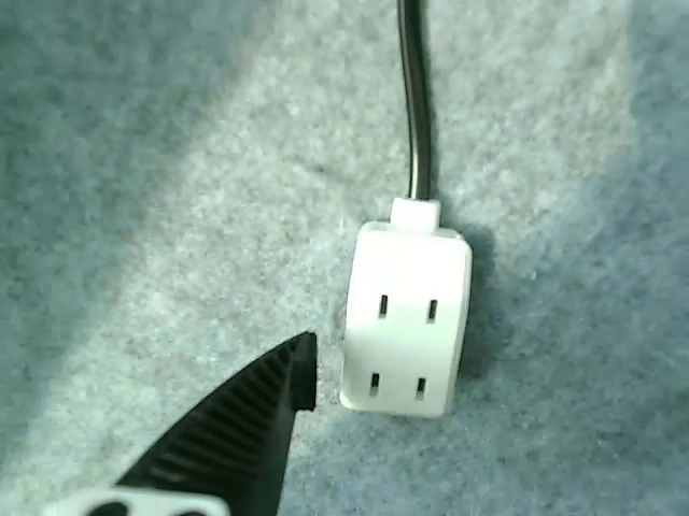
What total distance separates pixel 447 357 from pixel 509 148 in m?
0.056

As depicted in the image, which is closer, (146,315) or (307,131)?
(307,131)

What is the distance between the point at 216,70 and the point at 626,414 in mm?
158

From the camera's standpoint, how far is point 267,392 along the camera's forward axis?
10.0cm

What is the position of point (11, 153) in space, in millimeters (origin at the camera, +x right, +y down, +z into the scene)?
(-106, -32, 147)

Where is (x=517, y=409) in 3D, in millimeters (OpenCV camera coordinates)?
(51, 49, 158)

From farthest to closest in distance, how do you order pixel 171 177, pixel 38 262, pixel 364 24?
pixel 38 262, pixel 171 177, pixel 364 24

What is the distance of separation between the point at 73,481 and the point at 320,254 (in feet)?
0.530

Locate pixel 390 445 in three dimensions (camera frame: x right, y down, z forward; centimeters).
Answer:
(1.1, 6.7, 17.3)

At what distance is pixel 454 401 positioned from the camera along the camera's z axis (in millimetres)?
161

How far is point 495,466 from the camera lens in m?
0.169

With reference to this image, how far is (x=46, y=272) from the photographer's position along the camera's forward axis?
0.165m

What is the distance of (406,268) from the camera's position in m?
0.122

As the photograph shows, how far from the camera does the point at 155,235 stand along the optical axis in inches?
5.97

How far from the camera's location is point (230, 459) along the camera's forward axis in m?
0.084

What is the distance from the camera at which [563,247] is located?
13.3cm

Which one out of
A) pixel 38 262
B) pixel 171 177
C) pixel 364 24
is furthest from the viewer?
pixel 38 262

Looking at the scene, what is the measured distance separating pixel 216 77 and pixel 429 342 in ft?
0.291

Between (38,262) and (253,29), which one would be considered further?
(38,262)

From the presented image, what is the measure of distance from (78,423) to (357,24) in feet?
0.598

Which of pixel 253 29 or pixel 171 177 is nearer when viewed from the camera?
pixel 253 29

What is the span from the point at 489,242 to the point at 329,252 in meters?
0.046

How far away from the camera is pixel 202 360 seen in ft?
0.558
